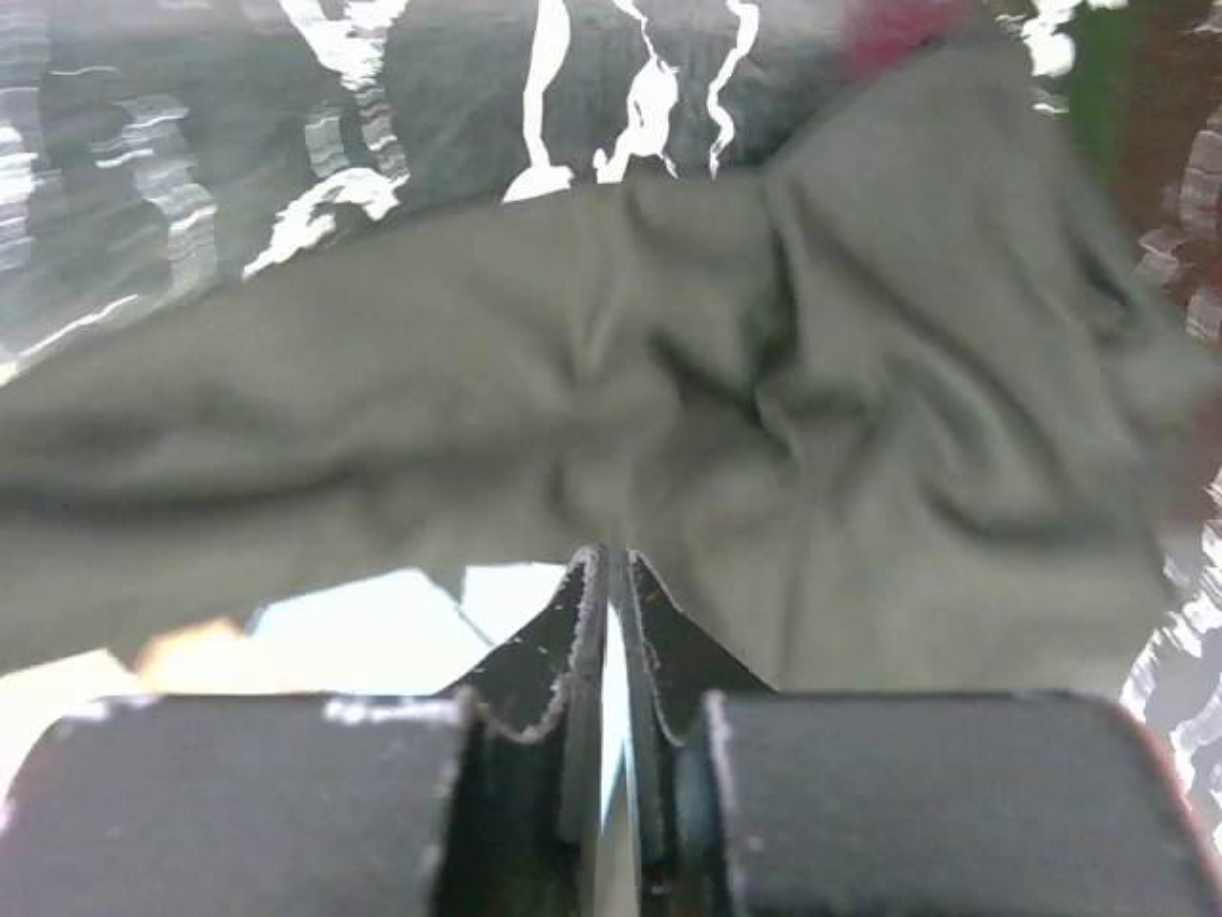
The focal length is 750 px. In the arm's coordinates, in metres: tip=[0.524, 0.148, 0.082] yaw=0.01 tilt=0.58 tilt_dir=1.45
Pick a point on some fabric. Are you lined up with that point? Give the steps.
Fabric: pixel (867, 381)
Spot straight below the gripper: (592, 471)
Offset right in the picture ≈ 0.077 m
Offset up in the picture ≈ 0.024 m
Picture right, in the arm's axes = (cos(yaw), sin(yaw)) = (cos(0.01), sin(0.01)) = (1.000, 0.010)
Picture up, in the arm's axes = (-sin(yaw), cos(yaw)) = (-0.010, 1.000)
Move = offset right * picture right + offset up * picture up = 0.077 * (1.000, 0.010) + 0.024 * (-0.010, 1.000) = (0.077, 0.025) m
New position = tip + move = (0.524, 0.148) + (0.077, 0.025) = (0.601, 0.173) m
Length of the move = sqrt(0.077^2 + 0.025^2) = 0.081 m
Lined up (within 0.02 m)? 0.081 >= 0.02, so no
